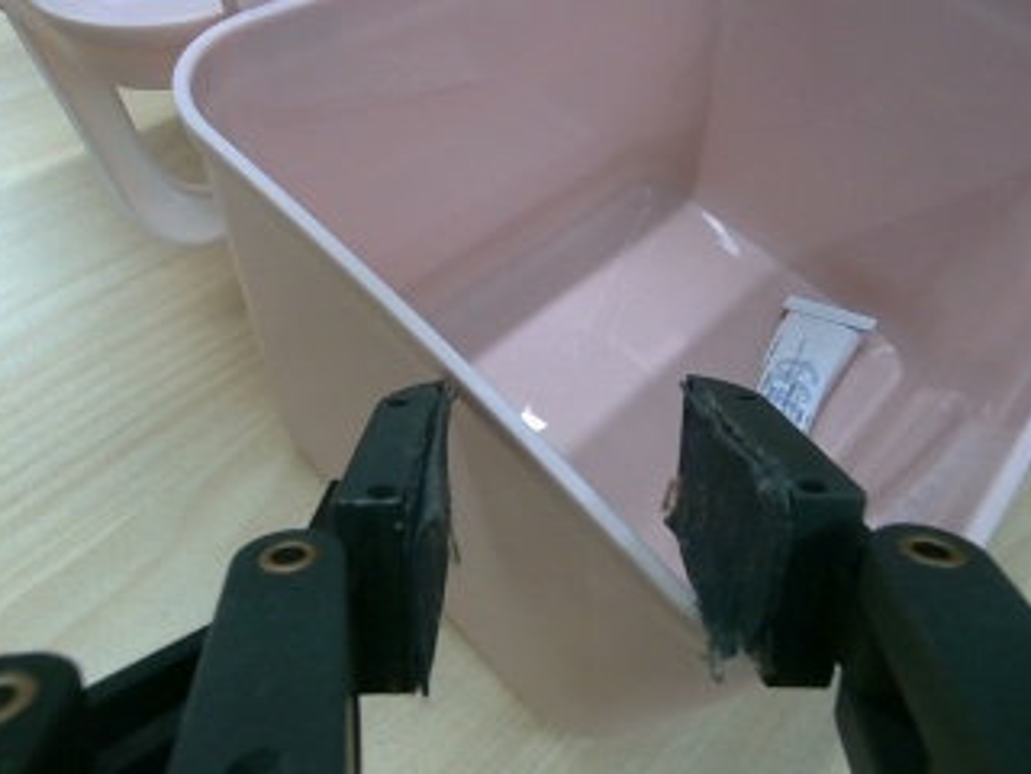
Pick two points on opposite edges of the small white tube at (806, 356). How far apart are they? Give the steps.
True size ≈ 2.6 cm
Opposite edges: (775, 337), (838, 375)
Size in the image = √((838 − 775)² + (375 − 337)²) = 74 px
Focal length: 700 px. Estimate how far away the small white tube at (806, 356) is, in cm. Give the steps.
Depth = focal length × true size ÷ size in the image = 700 × 2.6 ÷ 74 = 24.6 cm
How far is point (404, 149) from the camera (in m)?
0.200
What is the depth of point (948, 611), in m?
0.059
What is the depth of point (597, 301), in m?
0.270
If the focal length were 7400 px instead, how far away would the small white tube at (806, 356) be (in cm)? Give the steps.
Depth = focal length × true size ÷ size in the image = 7400 × 2.6 ÷ 74 = 260.0 cm
